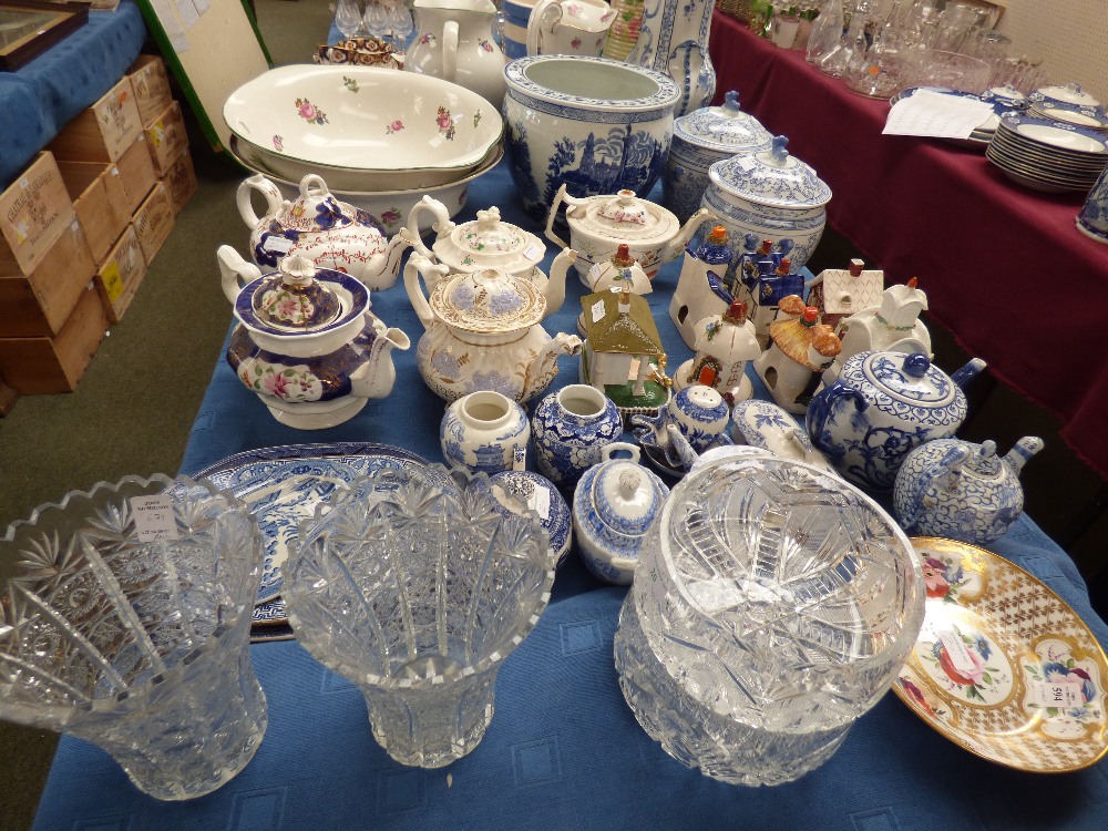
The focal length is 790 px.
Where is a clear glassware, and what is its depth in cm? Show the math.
Location: (766, 617)
Edges: (697, 766), (830, 473)
Size in the image = sqrt((830 - 697)**2 + (766 - 473)**2) = 322 px
Actual size ~ 23.6 cm
Depth = focal length * actual size / size in the image = 790 * 23.6 / 322 = 57.9 cm
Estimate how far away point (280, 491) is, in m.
0.77
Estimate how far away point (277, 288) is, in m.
0.78
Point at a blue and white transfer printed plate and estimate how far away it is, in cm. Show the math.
Location: (295, 495)
Edges: (255, 624), (348, 442)
Size in the image = sqrt((348 - 255)**2 + (624 - 442)**2) = 204 px
Actual size ~ 20.0 cm
Depth = focal length * actual size / size in the image = 790 * 20.0 / 204 = 77.5 cm
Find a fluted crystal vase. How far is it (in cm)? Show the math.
Location: (420, 601)
Edges: (413, 468), (424, 767)
Size in the image = sqrt((424 - 413)**2 + (767 - 468)**2) = 299 px
Actual size ~ 21.7 cm
Depth = focal length * actual size / size in the image = 790 * 21.7 / 299 = 57.3 cm
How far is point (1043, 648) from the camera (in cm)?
67.3
